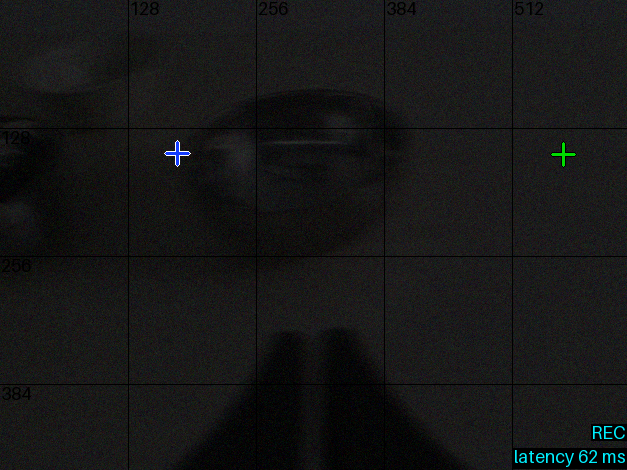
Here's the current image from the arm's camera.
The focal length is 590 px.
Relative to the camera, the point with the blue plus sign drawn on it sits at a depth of 493 millimeters.
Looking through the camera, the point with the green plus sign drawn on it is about 441 millimeters away.
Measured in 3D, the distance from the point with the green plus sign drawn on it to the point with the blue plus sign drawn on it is 302 millimeters.
